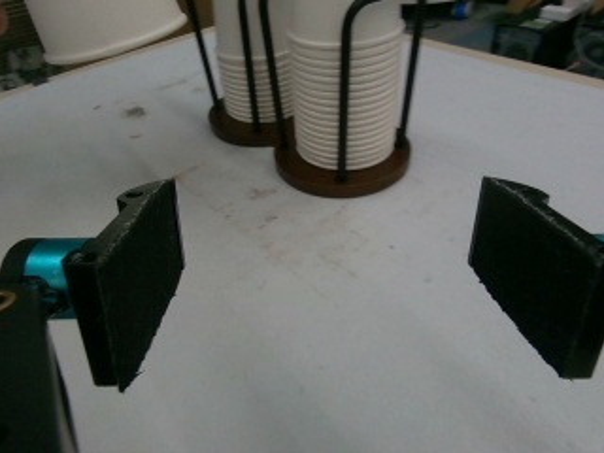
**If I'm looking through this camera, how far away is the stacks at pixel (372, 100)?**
approximately 10.6in

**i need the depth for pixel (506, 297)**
approximately 3.9in

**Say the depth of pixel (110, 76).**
approximately 20.1in

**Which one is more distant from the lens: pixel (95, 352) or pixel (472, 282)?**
pixel (472, 282)

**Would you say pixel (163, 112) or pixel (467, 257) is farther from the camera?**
pixel (163, 112)

